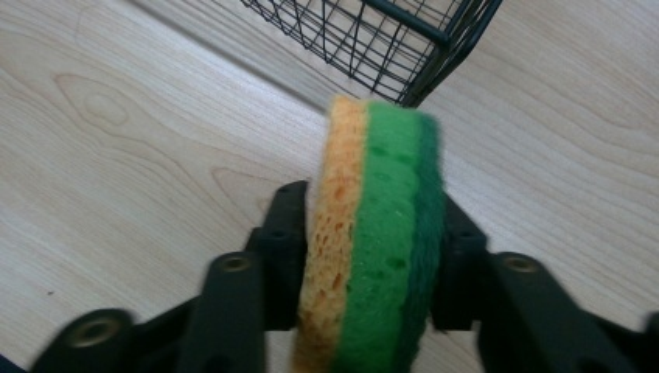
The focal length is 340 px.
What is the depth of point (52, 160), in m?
0.175
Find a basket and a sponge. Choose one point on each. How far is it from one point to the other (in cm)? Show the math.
Basket: pixel (407, 56), depth ≈ 17.1 cm
Sponge: pixel (378, 213), depth ≈ 6.9 cm
Difference across the image ≈ 7.8 cm
Depth difference = 17.1 − 6.9 = 10.2 cm
Total distance = √(difference across the image² + depth difference²) = √(7.8² + 10.2²) = 12.8 cm
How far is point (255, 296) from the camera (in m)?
0.061
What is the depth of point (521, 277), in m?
0.066
